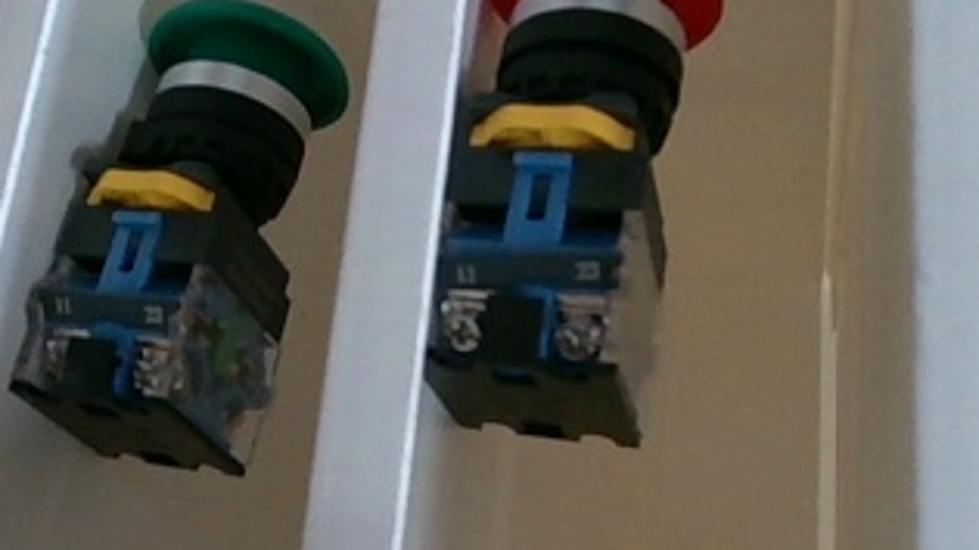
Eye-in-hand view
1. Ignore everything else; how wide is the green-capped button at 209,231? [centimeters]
3.5
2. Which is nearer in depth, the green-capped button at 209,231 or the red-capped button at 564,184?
red-capped button
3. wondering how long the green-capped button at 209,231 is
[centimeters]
7.9
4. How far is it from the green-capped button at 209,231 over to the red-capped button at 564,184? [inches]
2.3
